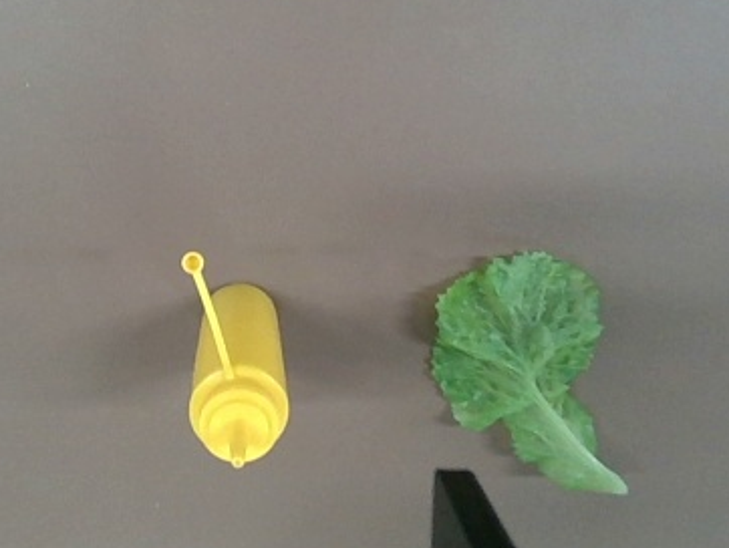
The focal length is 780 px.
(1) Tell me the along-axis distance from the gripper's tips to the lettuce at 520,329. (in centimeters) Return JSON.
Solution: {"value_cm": 32.4}
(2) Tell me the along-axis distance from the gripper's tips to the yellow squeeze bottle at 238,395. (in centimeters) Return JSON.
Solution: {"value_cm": 19.3}
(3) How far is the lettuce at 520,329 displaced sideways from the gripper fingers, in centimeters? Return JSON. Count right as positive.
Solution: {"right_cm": 17.8}
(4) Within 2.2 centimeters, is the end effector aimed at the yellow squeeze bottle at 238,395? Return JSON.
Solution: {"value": false}
